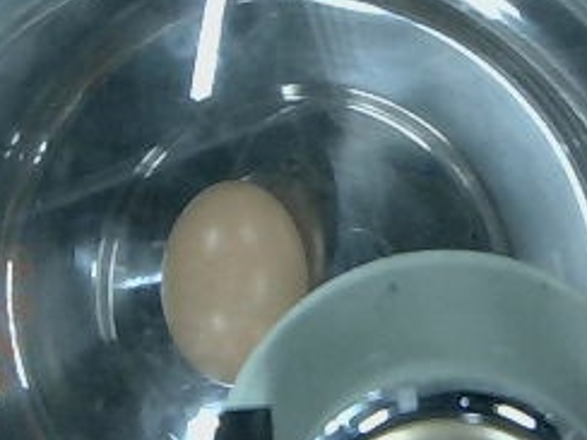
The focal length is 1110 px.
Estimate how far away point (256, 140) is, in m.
0.284
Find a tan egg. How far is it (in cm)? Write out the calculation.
Position in the image: (234, 270)
Edge pixels: (173, 336), (282, 205)
Size in pixels = √((282 − 173)² + (336 − 205)²) = 170 px
Actual size ≈ 4.3 cm
Depth = focal length × actual size ÷ size in pixels = 1110 × 4.3 ÷ 170 = 28.1 cm
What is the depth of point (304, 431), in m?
0.151
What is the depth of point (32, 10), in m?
0.218
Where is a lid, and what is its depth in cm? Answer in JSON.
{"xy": [564, 10], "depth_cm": 24.9}
